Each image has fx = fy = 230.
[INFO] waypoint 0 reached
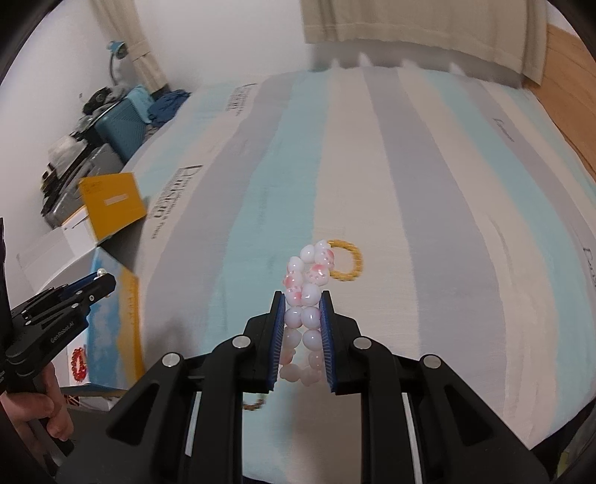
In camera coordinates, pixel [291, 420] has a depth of 9 inches.
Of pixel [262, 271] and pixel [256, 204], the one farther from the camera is pixel [256, 204].
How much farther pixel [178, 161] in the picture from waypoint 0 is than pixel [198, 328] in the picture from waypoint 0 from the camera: 13 inches.
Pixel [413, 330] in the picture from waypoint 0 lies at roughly 10 inches from the camera.
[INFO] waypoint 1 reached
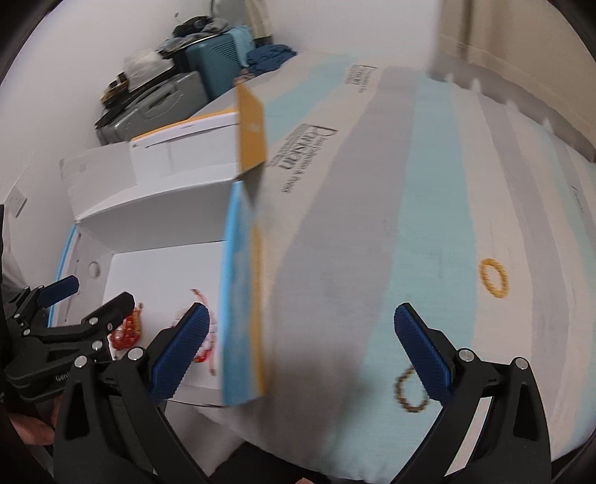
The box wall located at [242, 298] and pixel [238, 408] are 6 inches apart.
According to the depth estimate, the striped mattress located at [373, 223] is 14 inches from the camera.
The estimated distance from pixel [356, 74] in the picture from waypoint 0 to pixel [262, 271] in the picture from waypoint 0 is 36 inches.
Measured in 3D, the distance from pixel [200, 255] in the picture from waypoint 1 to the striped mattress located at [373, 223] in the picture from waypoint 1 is 11 inches.
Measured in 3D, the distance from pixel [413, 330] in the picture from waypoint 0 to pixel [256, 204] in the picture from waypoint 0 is 14 inches.
